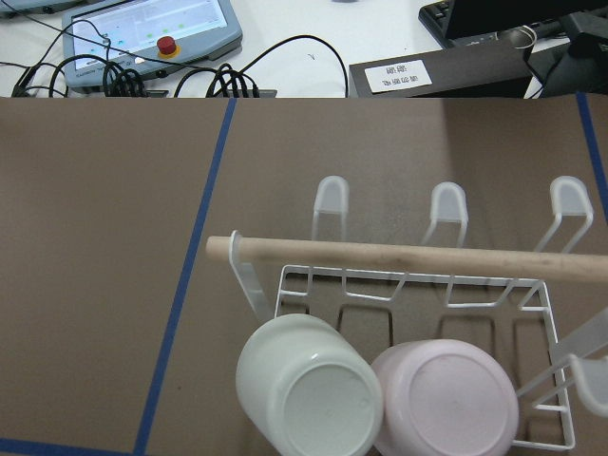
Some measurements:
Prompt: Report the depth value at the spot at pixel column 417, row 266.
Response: 221mm

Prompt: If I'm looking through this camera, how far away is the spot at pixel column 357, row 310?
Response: 387mm

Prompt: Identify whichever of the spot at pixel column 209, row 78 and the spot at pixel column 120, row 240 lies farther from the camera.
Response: the spot at pixel column 209, row 78

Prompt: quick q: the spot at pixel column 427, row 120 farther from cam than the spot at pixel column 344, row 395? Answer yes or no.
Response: yes

